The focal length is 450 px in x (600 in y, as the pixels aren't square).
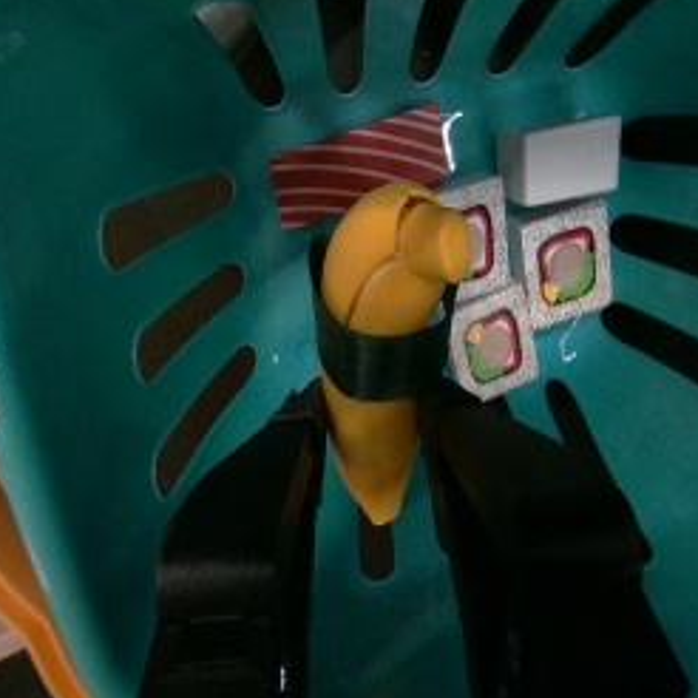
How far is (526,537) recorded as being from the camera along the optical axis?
0.237 ft

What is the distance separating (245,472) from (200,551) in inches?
0.76

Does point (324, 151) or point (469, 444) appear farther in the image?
point (324, 151)

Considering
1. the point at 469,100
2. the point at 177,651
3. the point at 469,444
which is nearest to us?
the point at 177,651

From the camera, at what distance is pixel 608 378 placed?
21.3 cm

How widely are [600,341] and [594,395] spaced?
0.02 m

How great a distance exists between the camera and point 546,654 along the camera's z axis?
0.222 ft

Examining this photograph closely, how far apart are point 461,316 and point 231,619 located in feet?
0.50

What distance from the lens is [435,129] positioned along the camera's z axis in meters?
0.19

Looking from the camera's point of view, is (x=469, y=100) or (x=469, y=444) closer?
(x=469, y=444)

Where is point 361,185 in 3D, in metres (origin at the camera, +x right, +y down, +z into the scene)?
(0.006, -0.054, 0.197)

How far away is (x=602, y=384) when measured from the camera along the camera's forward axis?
0.700 feet

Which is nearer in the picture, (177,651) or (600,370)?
(177,651)

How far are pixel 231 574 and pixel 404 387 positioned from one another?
2.11 inches

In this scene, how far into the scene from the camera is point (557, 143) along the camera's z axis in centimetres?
17.5

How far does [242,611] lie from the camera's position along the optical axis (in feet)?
0.23

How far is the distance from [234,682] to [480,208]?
16.6 cm

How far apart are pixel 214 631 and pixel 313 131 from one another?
16.5 cm

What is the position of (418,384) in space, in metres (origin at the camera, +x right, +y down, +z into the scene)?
(0.017, 0.007, 0.110)

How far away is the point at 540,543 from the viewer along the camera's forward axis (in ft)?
0.23

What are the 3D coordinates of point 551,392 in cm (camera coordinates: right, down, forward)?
(10.3, 1.7, 22.6)

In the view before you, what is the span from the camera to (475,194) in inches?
7.40

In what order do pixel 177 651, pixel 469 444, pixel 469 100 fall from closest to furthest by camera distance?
pixel 177 651 < pixel 469 444 < pixel 469 100
